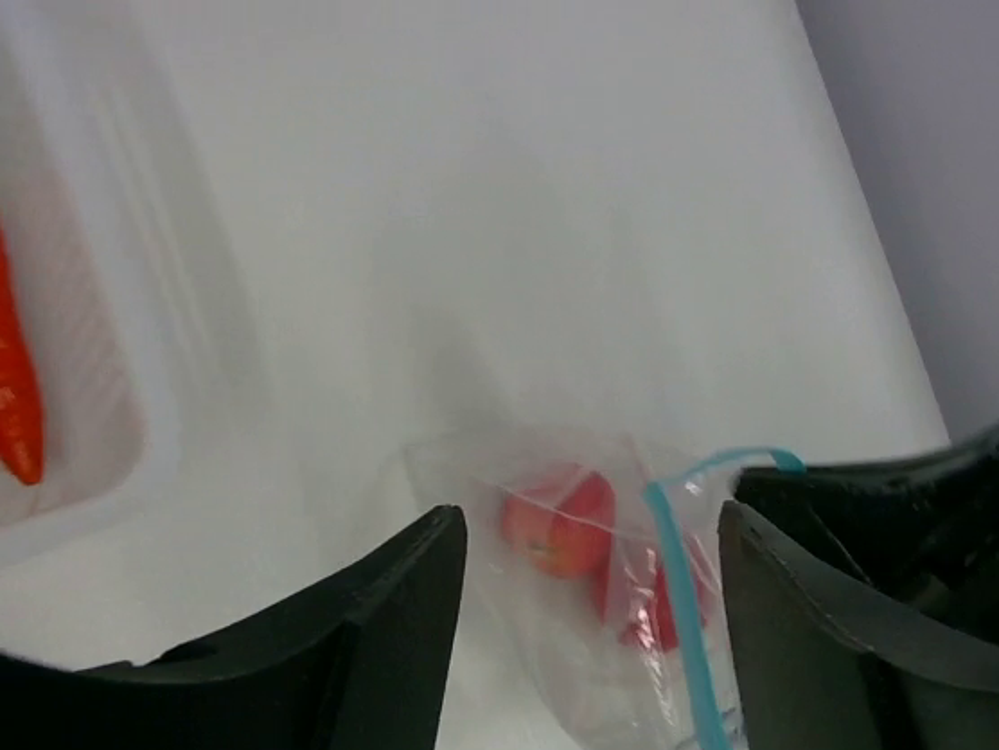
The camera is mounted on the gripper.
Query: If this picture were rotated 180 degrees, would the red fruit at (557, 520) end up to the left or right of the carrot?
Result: left
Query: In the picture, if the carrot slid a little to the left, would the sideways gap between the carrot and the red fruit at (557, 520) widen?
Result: yes
